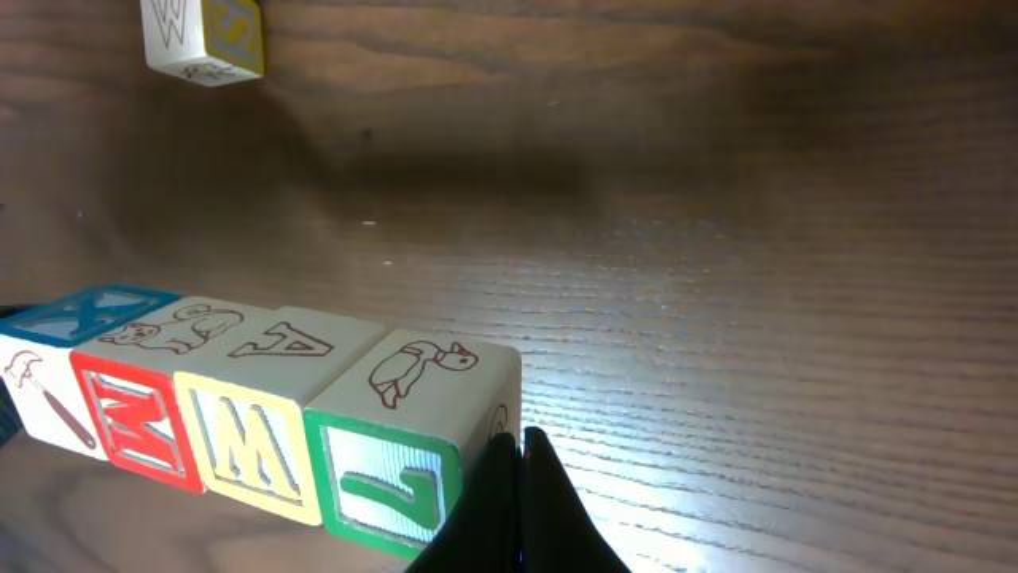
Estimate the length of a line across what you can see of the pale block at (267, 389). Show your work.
Real size ≈ 4.0 cm
Endpoints: (232, 495), (295, 309)
Size in the image = √((295 − 232)² + (495 − 309)²) = 196 px
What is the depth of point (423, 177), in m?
0.198
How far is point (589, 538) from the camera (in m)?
0.058
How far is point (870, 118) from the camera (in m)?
0.151
